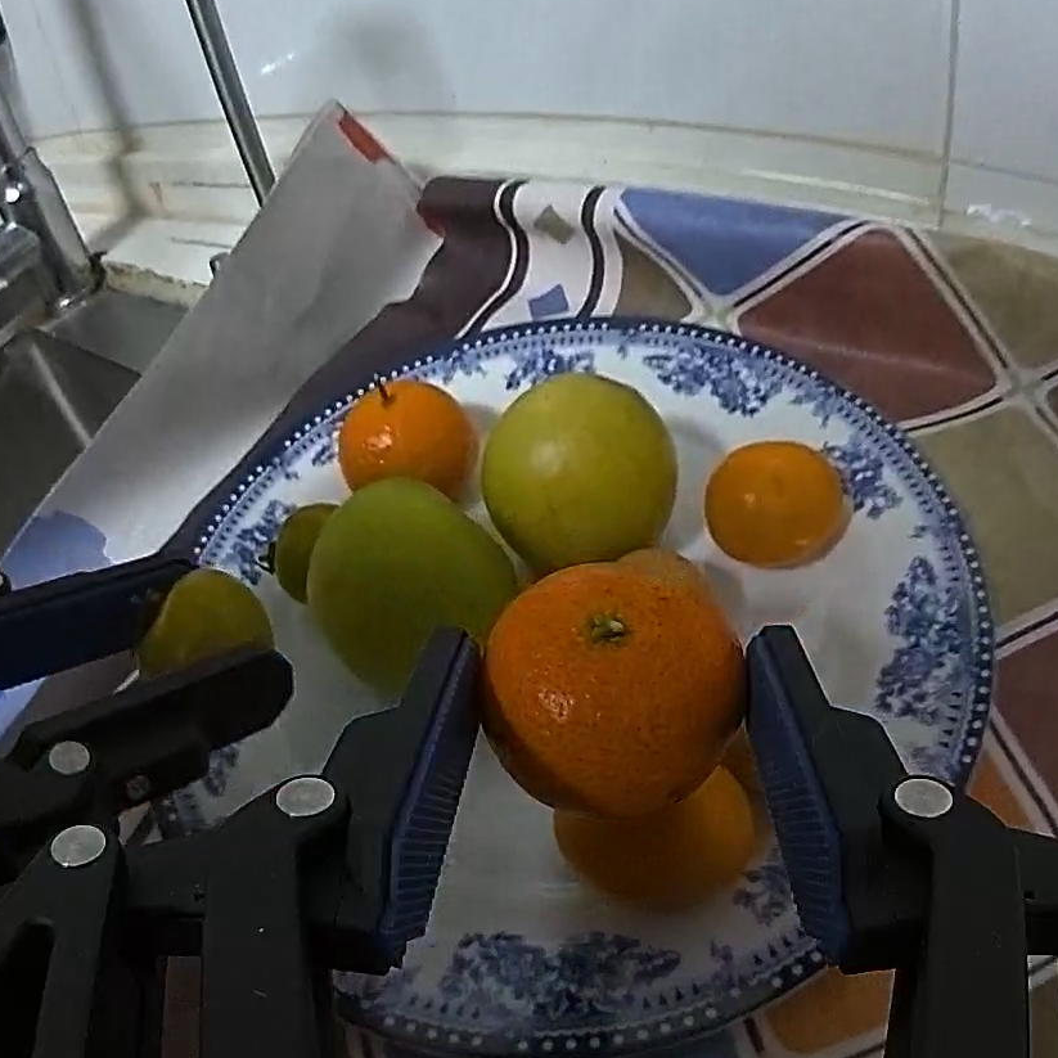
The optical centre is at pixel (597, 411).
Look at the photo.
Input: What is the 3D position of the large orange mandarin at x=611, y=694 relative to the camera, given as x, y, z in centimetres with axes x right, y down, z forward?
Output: (0.0, 3.6, 10.4)
